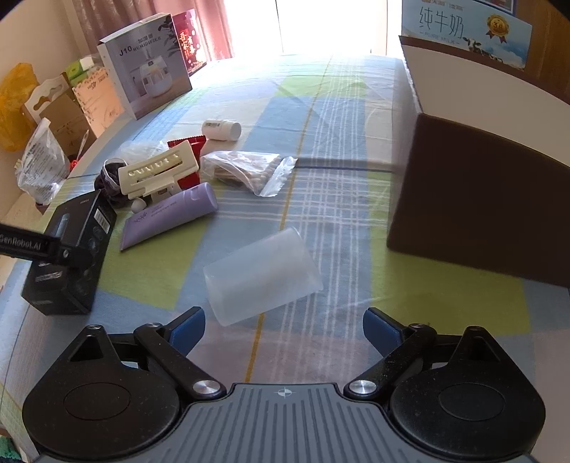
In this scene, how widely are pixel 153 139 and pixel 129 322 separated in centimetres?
29.2

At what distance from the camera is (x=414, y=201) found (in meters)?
0.150

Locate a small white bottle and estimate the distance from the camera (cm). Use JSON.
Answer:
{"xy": [221, 128], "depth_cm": 29.5}

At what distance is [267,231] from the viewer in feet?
0.739

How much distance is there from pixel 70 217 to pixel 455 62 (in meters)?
0.473

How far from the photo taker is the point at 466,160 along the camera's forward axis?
0.365 feet

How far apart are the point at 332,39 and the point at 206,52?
73.6 centimetres

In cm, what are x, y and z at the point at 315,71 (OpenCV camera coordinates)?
(6.0, -33.5, 42.8)

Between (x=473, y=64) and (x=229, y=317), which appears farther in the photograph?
(x=473, y=64)

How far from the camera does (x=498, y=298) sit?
159 mm

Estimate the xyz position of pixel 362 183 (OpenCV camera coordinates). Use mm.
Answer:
(76, -61, 246)

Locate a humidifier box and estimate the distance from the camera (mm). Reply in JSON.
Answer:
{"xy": [146, 85], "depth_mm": 377}

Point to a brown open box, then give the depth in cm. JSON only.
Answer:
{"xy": [480, 206], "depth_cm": 13.0}

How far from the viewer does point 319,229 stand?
0.220 meters

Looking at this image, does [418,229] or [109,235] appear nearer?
[418,229]

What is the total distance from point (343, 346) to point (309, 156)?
19.7cm

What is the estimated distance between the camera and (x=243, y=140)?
1.018 ft

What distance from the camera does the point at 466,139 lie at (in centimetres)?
10.2

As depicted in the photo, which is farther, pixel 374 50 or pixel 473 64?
pixel 374 50

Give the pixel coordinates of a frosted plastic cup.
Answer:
(262, 276)

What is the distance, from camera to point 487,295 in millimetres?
162
